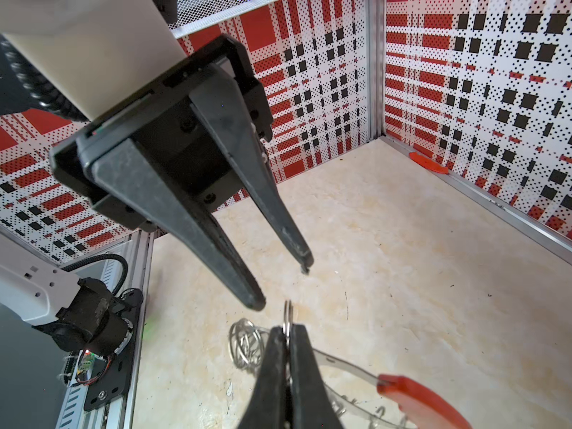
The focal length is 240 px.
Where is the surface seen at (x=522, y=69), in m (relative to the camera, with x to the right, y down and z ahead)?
(0.381, -0.220, 0.380)

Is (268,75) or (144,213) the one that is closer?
(144,213)

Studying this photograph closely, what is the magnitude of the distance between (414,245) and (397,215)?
80 mm

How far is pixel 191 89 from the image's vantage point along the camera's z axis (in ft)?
0.33

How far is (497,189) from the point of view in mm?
507

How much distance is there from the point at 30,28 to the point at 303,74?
2.088 feet

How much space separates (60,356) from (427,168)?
2.963ft

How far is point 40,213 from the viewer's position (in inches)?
23.90

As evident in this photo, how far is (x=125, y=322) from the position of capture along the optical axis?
446 mm

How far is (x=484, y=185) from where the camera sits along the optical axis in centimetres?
52.8

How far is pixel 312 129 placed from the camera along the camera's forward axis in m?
0.72

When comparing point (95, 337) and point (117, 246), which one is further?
point (117, 246)

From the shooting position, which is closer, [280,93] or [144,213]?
[144,213]

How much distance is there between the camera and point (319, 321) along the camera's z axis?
405mm

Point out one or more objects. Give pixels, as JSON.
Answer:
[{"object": "keyring", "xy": [348, 368]}, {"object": "red sleeve", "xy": [422, 403]}]

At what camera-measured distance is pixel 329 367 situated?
35.7 cm

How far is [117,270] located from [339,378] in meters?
0.58

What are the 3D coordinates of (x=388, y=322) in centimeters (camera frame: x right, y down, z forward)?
(16.0, 15.8, 37.8)
